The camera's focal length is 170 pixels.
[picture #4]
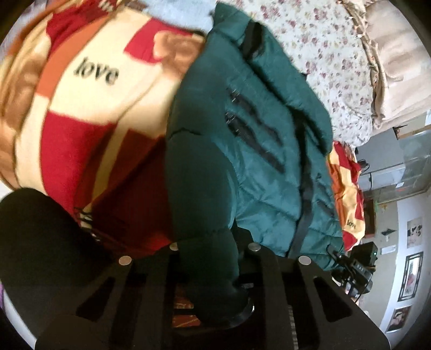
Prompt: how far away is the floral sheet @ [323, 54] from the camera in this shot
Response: Maybe 385 millimetres.

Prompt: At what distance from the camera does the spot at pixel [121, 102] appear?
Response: The depth is 117 millimetres.

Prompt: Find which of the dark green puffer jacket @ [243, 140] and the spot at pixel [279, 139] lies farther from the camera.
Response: That would be the spot at pixel [279, 139].

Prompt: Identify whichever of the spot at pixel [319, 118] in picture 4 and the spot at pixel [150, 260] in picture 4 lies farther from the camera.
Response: The spot at pixel [319, 118] in picture 4 is further away.

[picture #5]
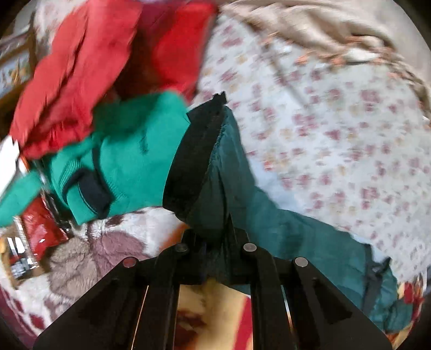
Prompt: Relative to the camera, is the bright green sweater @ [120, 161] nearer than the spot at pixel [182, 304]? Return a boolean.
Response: false

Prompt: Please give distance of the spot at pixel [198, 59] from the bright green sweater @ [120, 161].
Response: approx 284 millimetres

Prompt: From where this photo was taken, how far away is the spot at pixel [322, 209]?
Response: I'd estimate 324 millimetres.

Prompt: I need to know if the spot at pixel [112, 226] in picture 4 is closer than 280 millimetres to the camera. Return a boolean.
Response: true

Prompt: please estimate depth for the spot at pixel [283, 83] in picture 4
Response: Maybe 249 millimetres.

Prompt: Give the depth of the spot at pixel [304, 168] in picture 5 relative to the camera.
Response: About 328 millimetres.

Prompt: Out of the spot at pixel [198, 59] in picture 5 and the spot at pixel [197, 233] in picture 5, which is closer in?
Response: The spot at pixel [197, 233] in picture 5 is closer.

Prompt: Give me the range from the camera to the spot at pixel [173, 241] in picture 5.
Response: Roughly 202 millimetres from the viewpoint.

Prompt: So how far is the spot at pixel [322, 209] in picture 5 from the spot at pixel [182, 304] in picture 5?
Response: approx 343 millimetres

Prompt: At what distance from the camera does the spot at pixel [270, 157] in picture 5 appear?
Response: About 338 millimetres from the camera.

